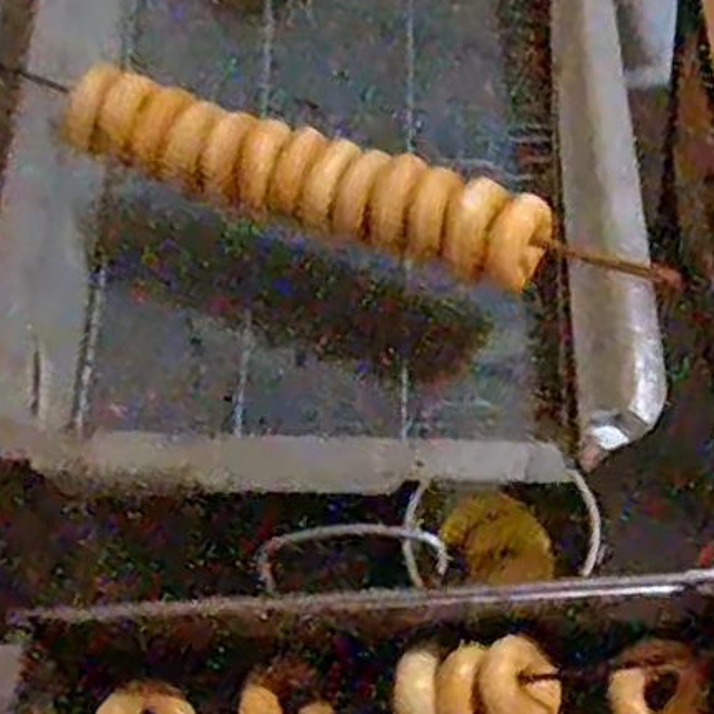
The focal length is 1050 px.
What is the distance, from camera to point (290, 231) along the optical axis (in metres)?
0.80

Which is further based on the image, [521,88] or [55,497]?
[521,88]

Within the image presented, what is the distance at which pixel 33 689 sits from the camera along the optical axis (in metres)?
0.72

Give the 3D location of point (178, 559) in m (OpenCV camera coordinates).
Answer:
(-0.118, 0.135, 0.713)

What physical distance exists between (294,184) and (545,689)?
0.40 metres

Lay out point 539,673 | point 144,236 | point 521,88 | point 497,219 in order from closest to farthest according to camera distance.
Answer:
1. point 539,673
2. point 497,219
3. point 144,236
4. point 521,88

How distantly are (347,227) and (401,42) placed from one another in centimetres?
25.9

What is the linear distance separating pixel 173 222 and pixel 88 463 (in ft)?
0.67

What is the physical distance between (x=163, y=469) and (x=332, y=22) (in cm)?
46.6

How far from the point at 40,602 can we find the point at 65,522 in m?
0.05

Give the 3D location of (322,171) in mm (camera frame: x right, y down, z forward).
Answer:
(-24, -134, 780)

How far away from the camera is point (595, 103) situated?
0.87 metres

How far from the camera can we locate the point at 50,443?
737 millimetres

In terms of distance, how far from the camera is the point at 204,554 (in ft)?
2.33

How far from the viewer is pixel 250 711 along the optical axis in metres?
0.72

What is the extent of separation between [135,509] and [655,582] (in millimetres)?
346

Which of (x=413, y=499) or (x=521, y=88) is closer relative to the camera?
(x=413, y=499)

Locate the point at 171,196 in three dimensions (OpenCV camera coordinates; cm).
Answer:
(-13.8, -12.0, 81.7)

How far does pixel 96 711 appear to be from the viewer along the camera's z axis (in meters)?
0.73

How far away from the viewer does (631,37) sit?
856 mm

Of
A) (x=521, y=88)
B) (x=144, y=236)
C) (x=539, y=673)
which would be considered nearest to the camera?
(x=539, y=673)

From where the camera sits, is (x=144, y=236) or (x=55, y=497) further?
(x=144, y=236)

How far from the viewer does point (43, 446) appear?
0.74 metres
